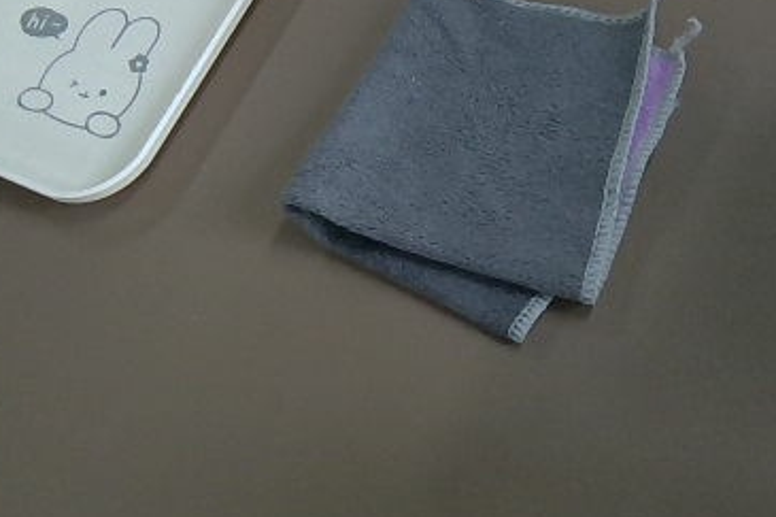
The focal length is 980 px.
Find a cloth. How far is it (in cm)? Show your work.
Pixel: (475, 173)
Edges: (416, 292), (565, 7)
Span in the image = sqrt((565 - 416)^2 + (292 - 7)^2) = 322 px
Actual span: about 13.4 cm
Depth = focal length * actual span / span in the image = 980 * 13.4 / 322 = 40.8 cm
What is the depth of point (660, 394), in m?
0.338
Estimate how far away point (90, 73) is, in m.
0.452
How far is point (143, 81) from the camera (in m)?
0.443
